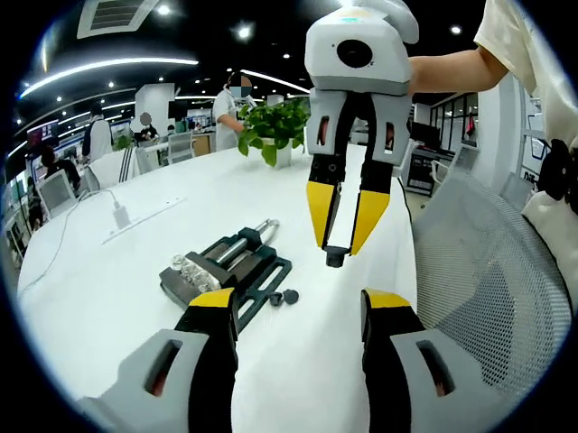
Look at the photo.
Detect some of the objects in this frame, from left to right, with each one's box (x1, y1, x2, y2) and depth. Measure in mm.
- gray mesh chair: [168, 132, 194, 164], 2610 mm
- green potted plant: [238, 99, 310, 168], 694 mm

